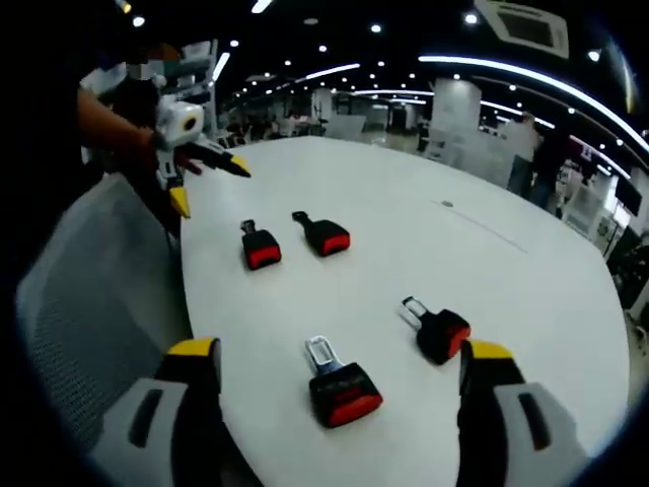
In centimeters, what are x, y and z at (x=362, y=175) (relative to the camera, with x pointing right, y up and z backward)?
(10.3, 24.5, -67.8)

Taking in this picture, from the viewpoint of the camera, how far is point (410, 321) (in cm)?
21.9

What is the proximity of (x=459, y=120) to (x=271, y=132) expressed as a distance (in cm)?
449.0

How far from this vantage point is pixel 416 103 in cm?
418.1

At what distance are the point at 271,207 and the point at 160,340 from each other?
13.96 inches

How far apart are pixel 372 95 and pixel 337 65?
1.297 meters

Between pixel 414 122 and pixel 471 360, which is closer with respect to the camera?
pixel 471 360

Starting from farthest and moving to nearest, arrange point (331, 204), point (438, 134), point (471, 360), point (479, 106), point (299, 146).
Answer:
point (479, 106)
point (438, 134)
point (299, 146)
point (331, 204)
point (471, 360)

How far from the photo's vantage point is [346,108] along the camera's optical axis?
4.834 meters

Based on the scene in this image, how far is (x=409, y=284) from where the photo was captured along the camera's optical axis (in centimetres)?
26.7

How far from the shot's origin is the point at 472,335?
0.639 feet

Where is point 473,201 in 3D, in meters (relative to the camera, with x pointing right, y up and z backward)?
(0.440, 0.148, -0.551)

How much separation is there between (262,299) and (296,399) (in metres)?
0.127

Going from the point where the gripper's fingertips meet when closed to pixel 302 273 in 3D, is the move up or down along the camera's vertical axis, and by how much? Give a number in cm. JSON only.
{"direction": "up", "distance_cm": 2.9}

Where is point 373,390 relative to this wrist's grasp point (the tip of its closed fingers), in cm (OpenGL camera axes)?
(2.8, -4.7, -1.2)

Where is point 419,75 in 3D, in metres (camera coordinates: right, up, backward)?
(2.196, 4.336, -3.704)

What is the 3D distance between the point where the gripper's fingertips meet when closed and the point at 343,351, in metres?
0.076

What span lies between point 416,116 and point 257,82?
14.224ft

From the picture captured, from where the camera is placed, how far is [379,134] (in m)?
5.034

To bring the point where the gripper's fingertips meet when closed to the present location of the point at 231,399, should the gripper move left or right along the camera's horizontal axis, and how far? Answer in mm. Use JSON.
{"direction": "left", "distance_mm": 93}

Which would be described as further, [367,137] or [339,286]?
[367,137]

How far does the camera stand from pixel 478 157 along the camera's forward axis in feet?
3.088

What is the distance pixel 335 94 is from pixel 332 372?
6176 millimetres

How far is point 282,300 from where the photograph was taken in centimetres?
24.3

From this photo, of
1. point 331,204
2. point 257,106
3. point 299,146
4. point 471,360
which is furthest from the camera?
point 257,106

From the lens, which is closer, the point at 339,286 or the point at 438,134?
the point at 339,286

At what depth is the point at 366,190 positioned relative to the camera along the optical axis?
0.550 m
